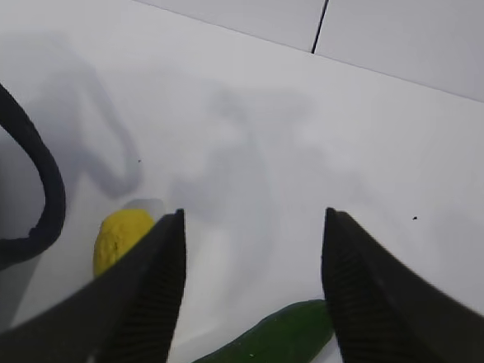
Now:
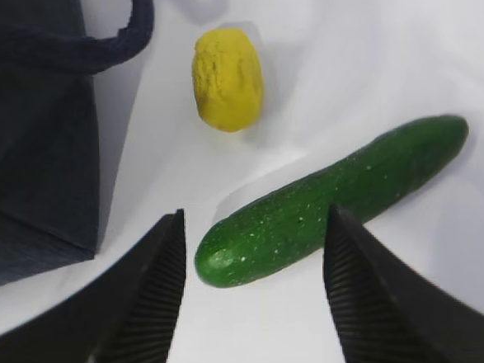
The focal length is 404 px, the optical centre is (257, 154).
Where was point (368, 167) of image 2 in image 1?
[251, 355]
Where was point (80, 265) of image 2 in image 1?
out of view
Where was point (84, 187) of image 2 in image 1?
out of view
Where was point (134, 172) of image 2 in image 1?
hidden
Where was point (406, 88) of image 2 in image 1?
[291, 270]
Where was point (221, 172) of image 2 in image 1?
hidden
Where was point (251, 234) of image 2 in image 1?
out of view
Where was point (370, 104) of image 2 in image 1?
[260, 284]
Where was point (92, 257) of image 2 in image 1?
out of view
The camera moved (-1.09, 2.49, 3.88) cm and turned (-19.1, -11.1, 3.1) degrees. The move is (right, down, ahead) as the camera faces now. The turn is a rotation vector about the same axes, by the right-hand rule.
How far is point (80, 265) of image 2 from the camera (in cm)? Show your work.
Same point in image 1: out of view, so can't triangulate
Depth: about 25.8 cm
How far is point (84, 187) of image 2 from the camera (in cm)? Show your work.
Same point in image 1: out of view, so can't triangulate
Depth: about 24.4 cm
